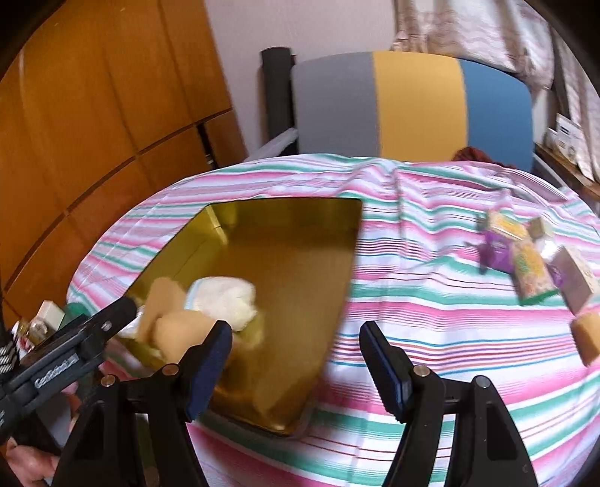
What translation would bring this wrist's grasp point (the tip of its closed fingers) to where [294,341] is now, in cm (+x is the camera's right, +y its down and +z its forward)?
(-0.2, 4.5, 8.9)

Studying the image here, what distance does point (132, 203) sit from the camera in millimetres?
731

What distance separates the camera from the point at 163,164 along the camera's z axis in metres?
0.834

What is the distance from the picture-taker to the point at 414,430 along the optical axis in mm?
47

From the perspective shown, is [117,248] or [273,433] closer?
[273,433]

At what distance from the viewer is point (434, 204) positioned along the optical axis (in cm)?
33.6

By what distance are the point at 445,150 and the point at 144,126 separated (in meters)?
1.236

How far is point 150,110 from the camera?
26.87 inches

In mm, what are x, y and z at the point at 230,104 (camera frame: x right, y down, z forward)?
(-401, -962, 1139)

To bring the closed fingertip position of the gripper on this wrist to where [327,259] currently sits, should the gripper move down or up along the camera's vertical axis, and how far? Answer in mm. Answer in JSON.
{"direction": "up", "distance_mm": 36}

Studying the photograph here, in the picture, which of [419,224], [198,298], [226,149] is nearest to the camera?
[198,298]

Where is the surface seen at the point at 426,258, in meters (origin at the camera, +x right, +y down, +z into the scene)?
(0.164, -0.001, 0.253)

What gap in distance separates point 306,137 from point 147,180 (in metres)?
0.718

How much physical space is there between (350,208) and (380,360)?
9.17 inches

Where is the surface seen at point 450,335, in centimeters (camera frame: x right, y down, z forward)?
(15.2, 7.4, 17.7)

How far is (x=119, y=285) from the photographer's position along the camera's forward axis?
339 millimetres

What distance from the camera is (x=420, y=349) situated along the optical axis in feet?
0.574

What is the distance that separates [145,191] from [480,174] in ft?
3.630

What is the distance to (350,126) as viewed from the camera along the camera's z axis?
81.7 cm

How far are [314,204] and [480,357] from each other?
0.906 feet

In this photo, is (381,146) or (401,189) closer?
(401,189)

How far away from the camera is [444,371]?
0.156 meters

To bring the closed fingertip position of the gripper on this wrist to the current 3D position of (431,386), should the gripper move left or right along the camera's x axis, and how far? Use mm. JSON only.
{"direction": "right", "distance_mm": 50}

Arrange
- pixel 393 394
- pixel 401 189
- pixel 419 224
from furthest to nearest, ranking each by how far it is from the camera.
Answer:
pixel 401 189 → pixel 419 224 → pixel 393 394

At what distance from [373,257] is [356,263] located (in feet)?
0.079

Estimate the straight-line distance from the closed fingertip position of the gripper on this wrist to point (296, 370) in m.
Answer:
0.093

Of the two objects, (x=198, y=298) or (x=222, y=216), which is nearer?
(x=198, y=298)
